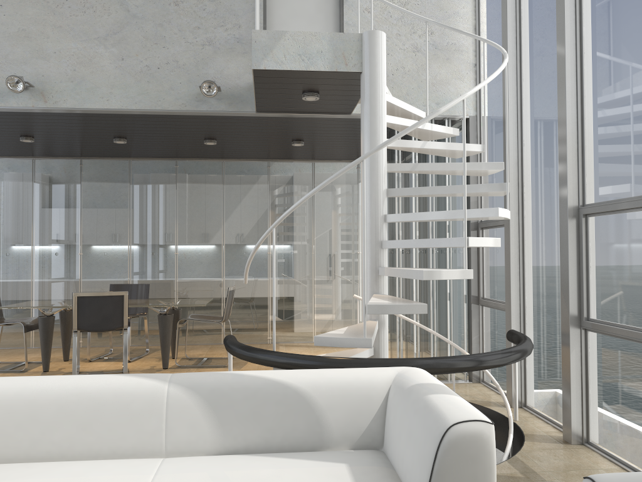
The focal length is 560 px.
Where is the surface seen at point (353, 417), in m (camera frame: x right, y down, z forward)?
(0.16, 0.84, 2.64)

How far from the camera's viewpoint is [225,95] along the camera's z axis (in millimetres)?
5420

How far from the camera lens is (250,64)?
5452mm

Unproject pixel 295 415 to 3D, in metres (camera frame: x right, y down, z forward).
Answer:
(-0.12, 0.82, 2.62)

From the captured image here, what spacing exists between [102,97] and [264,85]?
5.84ft

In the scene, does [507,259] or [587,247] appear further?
[507,259]

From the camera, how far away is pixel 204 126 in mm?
6038

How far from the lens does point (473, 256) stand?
221 inches

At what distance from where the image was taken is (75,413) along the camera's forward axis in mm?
2532

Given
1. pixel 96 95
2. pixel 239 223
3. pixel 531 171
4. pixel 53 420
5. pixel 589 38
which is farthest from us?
pixel 239 223

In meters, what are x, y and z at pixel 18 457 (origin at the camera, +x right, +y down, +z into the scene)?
(-1.35, 0.97, 2.49)

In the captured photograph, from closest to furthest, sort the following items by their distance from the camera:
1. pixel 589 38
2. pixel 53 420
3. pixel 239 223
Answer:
pixel 53 420
pixel 589 38
pixel 239 223

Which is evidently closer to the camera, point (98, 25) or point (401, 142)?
point (401, 142)

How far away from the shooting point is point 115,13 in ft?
17.5

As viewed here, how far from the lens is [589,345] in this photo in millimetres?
3761

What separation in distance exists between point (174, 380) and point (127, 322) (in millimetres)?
3540

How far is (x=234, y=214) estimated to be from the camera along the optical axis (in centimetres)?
814

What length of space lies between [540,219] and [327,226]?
418 centimetres

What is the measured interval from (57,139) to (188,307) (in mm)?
2851

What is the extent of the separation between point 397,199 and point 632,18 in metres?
2.69

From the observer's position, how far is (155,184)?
26.4 ft

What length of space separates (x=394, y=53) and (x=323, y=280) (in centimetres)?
370

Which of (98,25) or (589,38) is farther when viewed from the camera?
(98,25)
